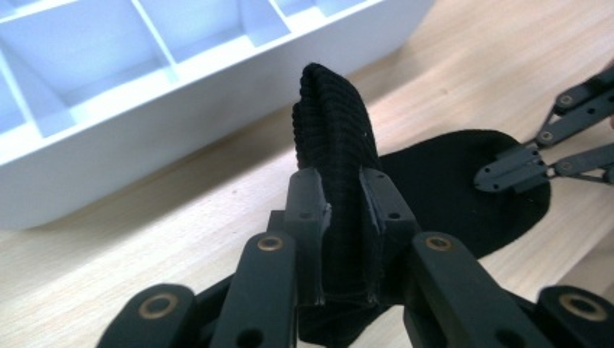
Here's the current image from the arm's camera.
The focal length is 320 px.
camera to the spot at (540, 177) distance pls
7.5 in

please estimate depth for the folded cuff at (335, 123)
3.9 in

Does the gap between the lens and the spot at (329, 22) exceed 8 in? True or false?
False

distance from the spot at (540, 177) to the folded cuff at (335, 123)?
6.4 in

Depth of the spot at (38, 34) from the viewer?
6.0 in

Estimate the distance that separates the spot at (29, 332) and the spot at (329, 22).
8.2 in

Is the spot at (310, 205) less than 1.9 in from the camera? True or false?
False

